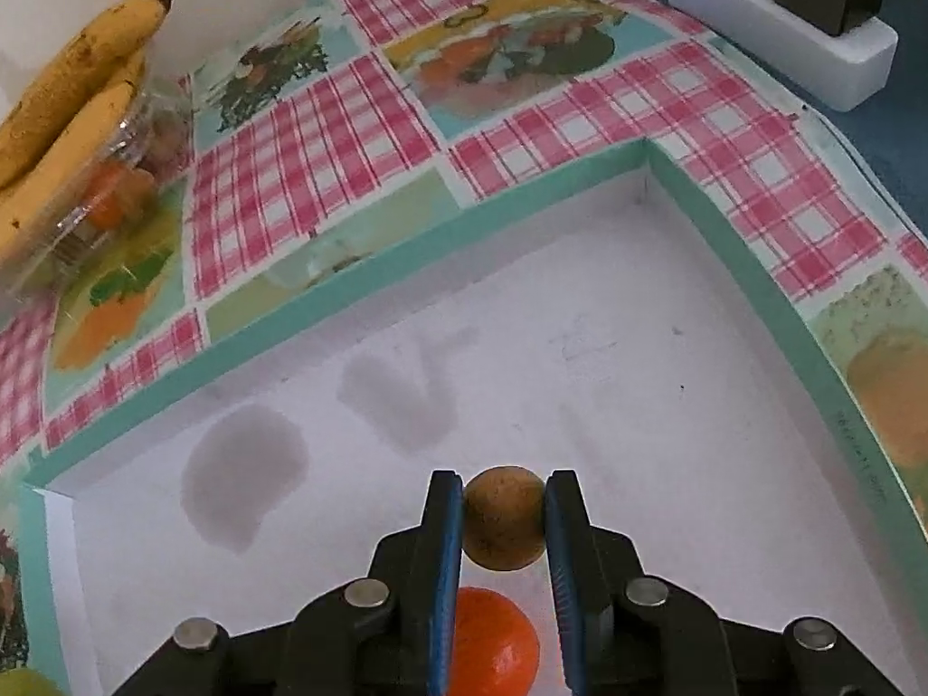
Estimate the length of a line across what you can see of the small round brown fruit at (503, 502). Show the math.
True size ≈ 2.5 cm
Opposite edges: (503, 466), (503, 570)
Size in the image = 570 - 466 = 104 px
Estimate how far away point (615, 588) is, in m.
0.08
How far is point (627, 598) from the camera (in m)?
0.07
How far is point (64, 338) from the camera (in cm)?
24.2
